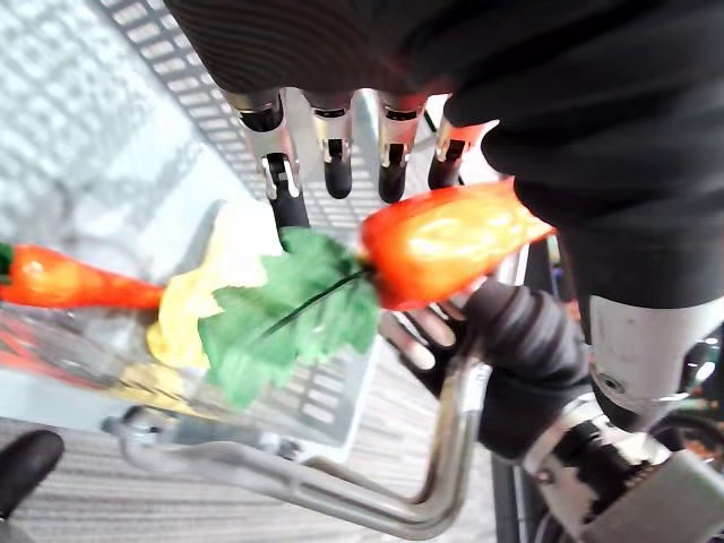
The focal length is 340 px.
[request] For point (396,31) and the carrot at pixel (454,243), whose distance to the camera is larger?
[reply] The carrot at pixel (454,243).
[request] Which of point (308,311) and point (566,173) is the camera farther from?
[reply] Point (308,311).
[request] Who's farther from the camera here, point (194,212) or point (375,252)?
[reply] Point (194,212).
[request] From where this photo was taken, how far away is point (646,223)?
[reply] 74 mm.
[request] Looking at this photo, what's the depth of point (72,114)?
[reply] 251 mm.
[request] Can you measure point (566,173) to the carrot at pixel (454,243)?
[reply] 81 mm.
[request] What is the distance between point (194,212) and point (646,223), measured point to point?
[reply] 355 mm.
